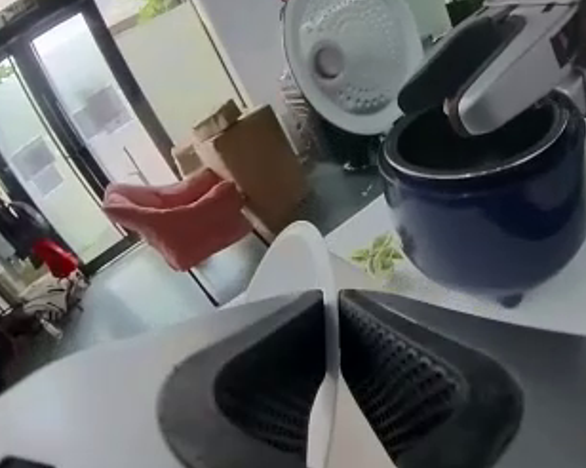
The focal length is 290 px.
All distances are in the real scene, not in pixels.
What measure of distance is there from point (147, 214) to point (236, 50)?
202.2cm

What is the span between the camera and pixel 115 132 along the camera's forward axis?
256.3 cm

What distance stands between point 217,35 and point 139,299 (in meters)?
2.519

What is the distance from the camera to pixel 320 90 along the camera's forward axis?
1.105 ft

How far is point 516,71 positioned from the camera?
10.1 cm

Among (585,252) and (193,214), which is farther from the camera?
(193,214)

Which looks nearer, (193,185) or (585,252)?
(585,252)

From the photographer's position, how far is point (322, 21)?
12.26 inches

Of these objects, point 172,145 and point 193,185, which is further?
point 172,145

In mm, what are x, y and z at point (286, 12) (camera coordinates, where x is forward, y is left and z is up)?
(278, 15, 264)

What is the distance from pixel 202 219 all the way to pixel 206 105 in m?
1.823

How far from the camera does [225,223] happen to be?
171.0 cm

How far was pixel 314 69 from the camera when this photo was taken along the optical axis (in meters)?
0.326

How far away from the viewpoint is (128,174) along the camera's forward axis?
275.4cm

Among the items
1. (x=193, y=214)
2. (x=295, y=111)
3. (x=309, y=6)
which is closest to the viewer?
(x=309, y=6)

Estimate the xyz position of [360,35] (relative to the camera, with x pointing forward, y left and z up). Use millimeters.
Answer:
(345, -97, 289)

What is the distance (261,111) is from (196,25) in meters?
1.595

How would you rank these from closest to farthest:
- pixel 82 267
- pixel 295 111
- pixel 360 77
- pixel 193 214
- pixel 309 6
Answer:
pixel 309 6
pixel 360 77
pixel 193 214
pixel 295 111
pixel 82 267

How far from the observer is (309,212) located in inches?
85.40

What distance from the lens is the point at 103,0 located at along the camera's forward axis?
1.953m

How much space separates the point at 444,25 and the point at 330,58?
16.301 feet

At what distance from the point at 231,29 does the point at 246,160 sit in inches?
63.63

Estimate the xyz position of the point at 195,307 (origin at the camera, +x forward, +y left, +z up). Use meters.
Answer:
(1.978, 0.656, -0.508)
